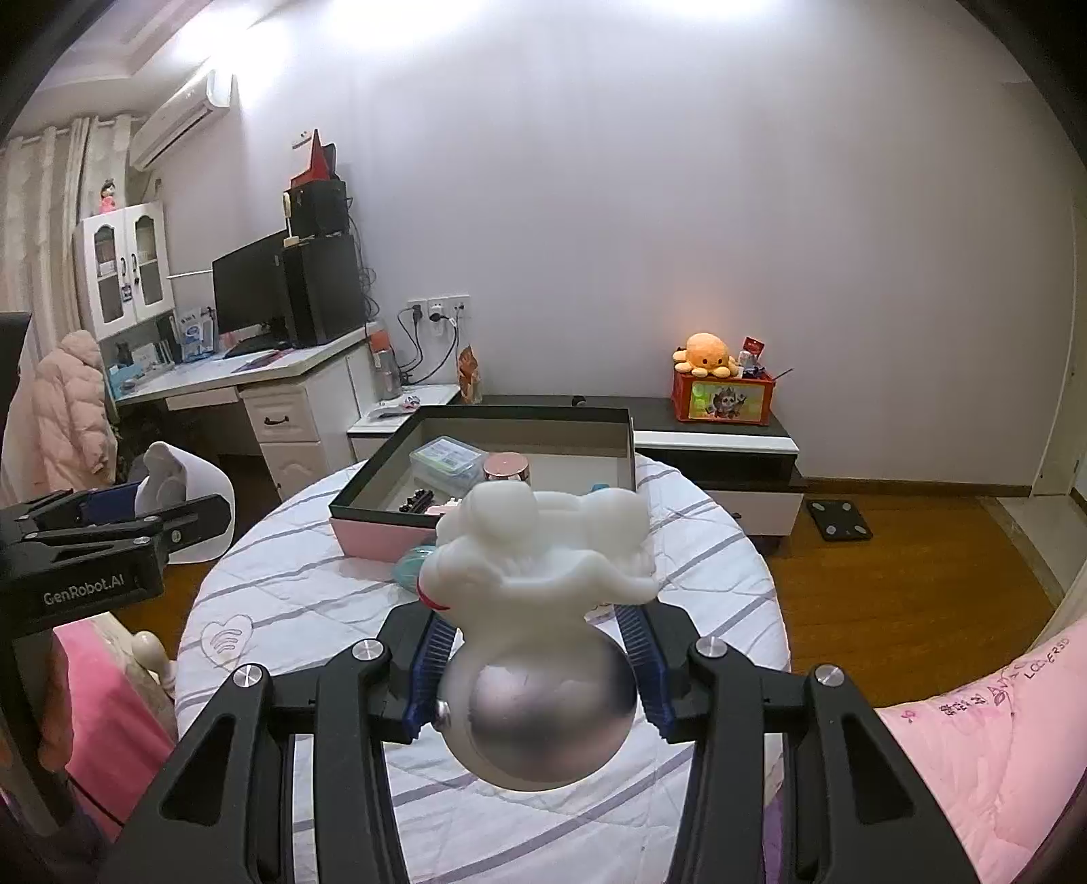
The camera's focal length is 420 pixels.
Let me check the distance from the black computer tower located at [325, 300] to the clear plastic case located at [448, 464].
They're about 1112 millimeters apart.
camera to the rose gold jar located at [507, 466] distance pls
The camera is 400 millimeters from the rose gold jar located at [507, 466].
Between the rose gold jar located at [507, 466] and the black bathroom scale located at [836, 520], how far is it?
~1564 millimeters
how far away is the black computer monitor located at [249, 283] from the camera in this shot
The black computer monitor located at [249, 283] sits about 1310 millimeters away.
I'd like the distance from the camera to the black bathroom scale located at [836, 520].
1345 millimeters from the camera.
